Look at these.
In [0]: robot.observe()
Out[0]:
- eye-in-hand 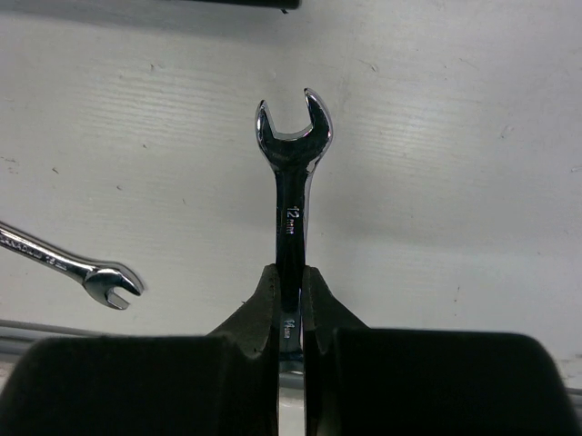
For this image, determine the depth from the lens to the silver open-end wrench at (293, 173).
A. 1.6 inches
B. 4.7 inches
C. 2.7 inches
B
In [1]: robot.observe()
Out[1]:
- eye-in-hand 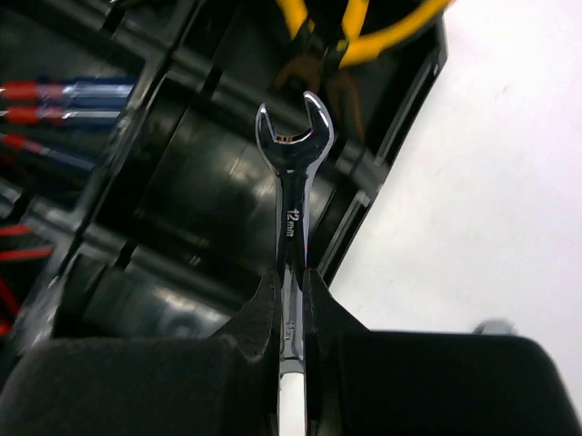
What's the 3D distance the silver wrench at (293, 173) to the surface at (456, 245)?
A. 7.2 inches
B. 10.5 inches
B
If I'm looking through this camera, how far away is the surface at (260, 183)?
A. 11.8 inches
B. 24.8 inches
A
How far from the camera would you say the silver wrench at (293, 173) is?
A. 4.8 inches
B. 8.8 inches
A
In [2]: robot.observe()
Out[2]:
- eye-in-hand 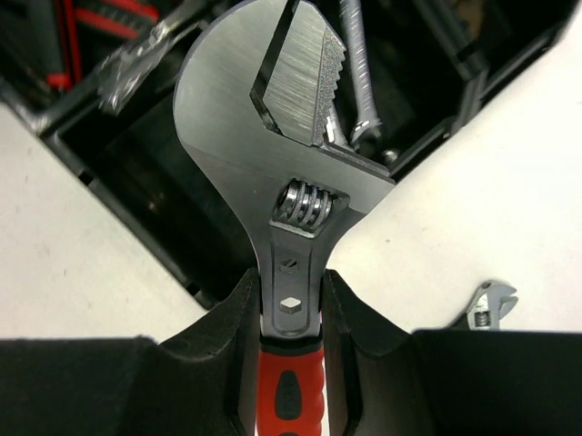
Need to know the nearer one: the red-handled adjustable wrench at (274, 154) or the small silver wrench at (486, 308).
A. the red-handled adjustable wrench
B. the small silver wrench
A
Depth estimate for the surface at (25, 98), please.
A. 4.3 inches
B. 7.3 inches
B
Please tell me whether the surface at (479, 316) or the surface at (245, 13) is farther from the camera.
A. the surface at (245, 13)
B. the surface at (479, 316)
B
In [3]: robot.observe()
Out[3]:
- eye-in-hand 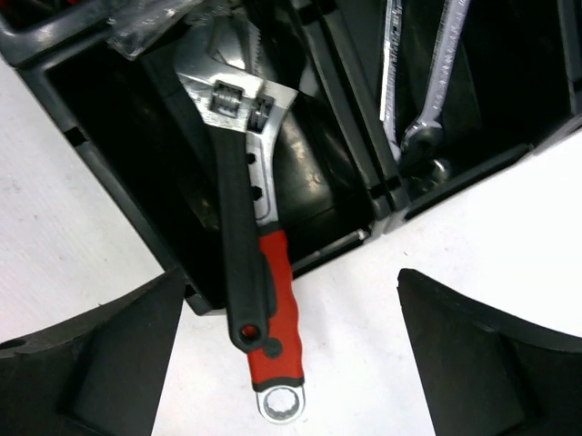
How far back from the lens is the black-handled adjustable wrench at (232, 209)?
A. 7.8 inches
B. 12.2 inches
A
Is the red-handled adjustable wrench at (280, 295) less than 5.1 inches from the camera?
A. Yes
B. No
B
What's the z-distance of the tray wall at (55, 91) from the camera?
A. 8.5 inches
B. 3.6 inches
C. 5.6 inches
C
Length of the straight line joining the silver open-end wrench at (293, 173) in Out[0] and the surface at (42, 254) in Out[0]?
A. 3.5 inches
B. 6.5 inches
B
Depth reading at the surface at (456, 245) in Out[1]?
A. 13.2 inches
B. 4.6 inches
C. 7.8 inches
A
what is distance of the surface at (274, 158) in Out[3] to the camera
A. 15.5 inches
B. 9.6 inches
B
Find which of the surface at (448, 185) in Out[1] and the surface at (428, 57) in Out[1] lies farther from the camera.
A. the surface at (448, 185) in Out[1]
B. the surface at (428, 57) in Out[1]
A
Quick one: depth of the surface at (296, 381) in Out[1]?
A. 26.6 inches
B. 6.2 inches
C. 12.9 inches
C
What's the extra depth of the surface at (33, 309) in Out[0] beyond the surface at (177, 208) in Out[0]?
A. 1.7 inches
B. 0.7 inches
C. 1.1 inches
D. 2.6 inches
A
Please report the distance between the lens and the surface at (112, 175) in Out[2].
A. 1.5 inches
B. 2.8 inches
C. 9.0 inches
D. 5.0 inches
C
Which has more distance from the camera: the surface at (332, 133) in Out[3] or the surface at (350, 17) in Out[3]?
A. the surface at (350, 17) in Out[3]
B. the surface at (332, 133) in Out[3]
A
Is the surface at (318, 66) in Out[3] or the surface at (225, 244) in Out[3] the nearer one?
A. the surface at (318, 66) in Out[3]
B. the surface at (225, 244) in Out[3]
A
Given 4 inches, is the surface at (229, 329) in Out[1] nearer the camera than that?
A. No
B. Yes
B
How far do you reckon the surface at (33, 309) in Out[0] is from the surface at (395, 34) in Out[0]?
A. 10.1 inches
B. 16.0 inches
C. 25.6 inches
A
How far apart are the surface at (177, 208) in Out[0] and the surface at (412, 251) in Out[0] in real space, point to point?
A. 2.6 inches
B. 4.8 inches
B
